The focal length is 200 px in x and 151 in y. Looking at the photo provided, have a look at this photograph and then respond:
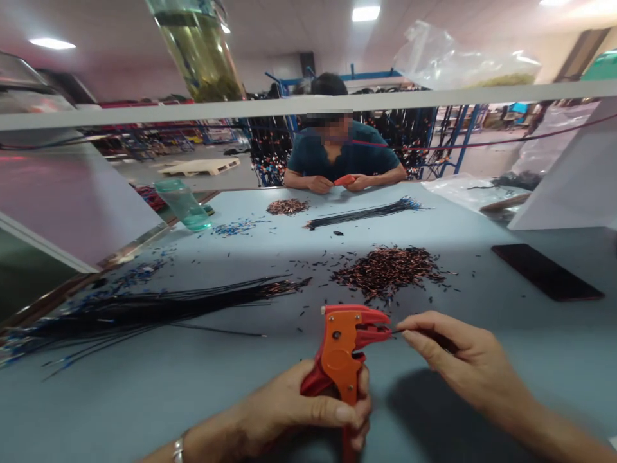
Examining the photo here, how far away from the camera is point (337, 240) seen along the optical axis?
50.7 centimetres

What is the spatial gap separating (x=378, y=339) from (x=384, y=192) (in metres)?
0.69

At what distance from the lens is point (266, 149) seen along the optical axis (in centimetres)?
194.9

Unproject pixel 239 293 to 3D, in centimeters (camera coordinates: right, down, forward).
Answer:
(-12.0, 14.6, 38.2)

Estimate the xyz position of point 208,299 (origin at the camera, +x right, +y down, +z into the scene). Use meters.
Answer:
(-0.170, 0.156, 0.382)

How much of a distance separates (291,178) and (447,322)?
0.81 meters

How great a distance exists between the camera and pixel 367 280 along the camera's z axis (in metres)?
0.37

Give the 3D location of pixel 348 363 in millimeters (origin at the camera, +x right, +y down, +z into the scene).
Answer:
(38, 166, 188)

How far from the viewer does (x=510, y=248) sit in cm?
38.1

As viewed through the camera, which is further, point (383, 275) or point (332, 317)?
point (383, 275)

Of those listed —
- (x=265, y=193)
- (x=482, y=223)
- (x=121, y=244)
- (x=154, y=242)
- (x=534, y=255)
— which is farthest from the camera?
(x=265, y=193)

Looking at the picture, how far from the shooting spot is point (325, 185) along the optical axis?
70.7 cm

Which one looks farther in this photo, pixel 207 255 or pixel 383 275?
pixel 207 255

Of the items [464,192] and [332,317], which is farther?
[464,192]

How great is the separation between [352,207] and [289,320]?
0.48 metres

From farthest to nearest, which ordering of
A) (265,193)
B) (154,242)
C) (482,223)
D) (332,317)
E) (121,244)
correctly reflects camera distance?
(265,193)
(154,242)
(121,244)
(482,223)
(332,317)

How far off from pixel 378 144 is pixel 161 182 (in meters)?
0.75

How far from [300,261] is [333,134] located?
645 millimetres

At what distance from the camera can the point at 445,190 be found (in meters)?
0.69

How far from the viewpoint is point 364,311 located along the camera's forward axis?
19.9 centimetres

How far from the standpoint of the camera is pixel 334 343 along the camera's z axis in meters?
0.19

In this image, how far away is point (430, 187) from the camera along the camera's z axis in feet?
2.39

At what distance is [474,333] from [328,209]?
56.1 cm
